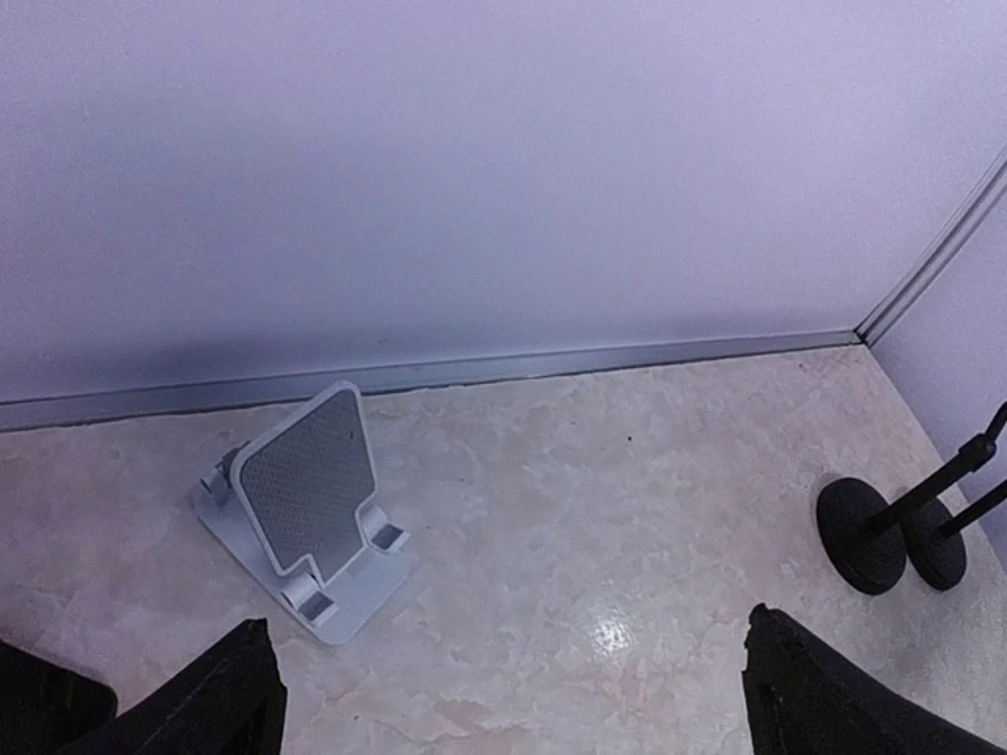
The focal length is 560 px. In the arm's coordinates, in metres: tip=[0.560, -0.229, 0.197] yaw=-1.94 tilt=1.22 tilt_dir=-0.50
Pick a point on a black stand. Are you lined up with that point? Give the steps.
Black stand: at (861, 538)
Spot straight below the gripper: (386, 737)
Offset right in the picture ≈ 0.371 m
Offset up in the picture ≈ 0.134 m
Picture right, in the arm's axes = (cos(yaw), sin(yaw)) = (cos(-1.94), sin(-1.94)) = (-0.361, -0.933)
Picture up, in the arm's axes = (-sin(yaw), cos(yaw)) = (0.933, -0.361)
Move = offset right × picture right + offset up × picture up = 0.371 × (-0.361, -0.933) + 0.134 × (0.933, -0.361) = (-0.009, -0.395) m
Goal = tip + move = (0.560, -0.229) + (-0.009, -0.395) = (0.551, -0.624) m
Distance to move = √((-0.009)² + (-0.395)²) = 0.395 m
Lined up (within 0.02 m)? 0.395 ≥ 0.02, so no
